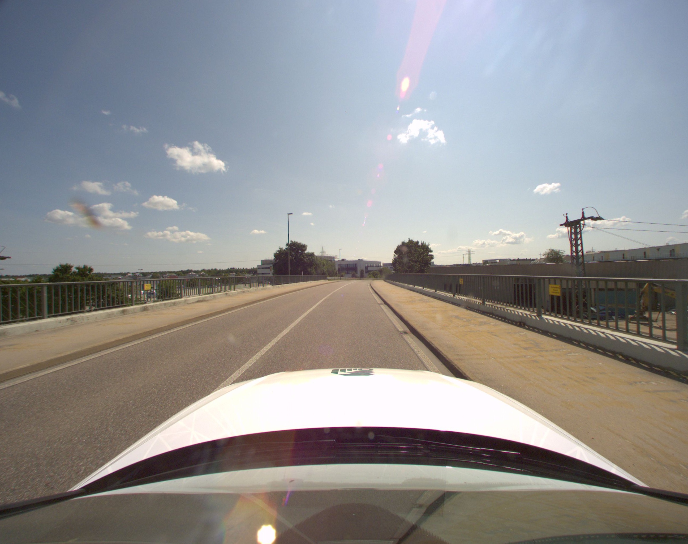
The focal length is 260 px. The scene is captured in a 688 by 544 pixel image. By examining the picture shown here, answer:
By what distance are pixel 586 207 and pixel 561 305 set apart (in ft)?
60.2

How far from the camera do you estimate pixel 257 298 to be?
13.8 metres

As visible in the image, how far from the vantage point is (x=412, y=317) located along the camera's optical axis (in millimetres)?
7614

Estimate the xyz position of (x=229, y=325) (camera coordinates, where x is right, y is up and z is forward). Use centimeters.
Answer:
(-343, -156, 741)

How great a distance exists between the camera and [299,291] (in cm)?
2105

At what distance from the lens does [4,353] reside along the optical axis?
4.44 m

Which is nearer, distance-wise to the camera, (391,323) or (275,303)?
(391,323)

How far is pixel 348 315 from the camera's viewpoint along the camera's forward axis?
29.0 ft

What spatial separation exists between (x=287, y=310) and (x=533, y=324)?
806cm

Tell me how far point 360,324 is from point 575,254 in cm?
1973

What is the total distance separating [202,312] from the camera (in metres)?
8.93

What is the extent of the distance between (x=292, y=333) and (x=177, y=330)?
10.2 ft

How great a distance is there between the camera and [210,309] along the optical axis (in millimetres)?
9816

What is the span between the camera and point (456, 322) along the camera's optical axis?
21.7 ft

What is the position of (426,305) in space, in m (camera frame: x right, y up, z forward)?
(2.97, -1.32, 9.86)

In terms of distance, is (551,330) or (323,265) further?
(323,265)

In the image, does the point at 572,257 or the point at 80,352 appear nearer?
the point at 80,352

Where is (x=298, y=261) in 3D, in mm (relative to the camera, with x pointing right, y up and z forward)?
(-9698, 1763, 49949)

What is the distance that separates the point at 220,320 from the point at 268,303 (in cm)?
444

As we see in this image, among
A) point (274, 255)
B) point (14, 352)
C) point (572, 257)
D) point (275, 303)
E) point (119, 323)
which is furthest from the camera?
point (274, 255)

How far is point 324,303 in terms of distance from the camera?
12.3 metres

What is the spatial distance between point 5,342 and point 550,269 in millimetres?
73759

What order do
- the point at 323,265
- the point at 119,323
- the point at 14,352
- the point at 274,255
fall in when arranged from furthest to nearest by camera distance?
the point at 323,265, the point at 274,255, the point at 119,323, the point at 14,352
